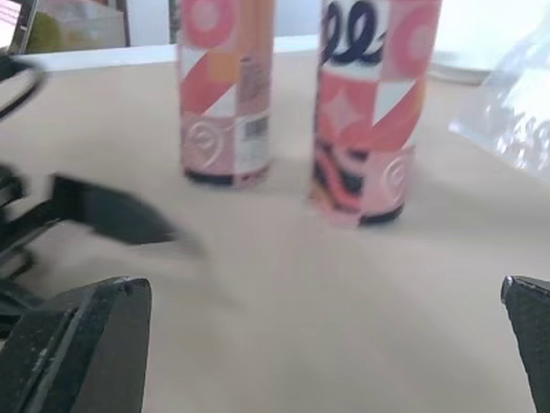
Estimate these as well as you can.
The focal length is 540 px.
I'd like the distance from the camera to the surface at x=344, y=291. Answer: Approximately 274mm
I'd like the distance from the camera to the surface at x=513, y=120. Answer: Approximately 456mm
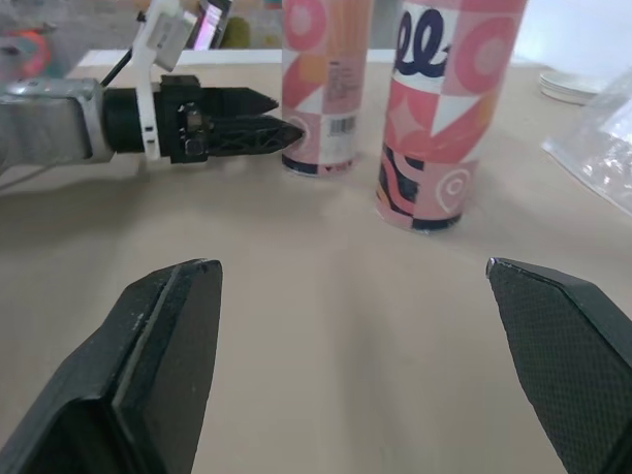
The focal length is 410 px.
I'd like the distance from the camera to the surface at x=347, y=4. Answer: Approximately 264mm
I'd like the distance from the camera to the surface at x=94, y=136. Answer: Approximately 281mm
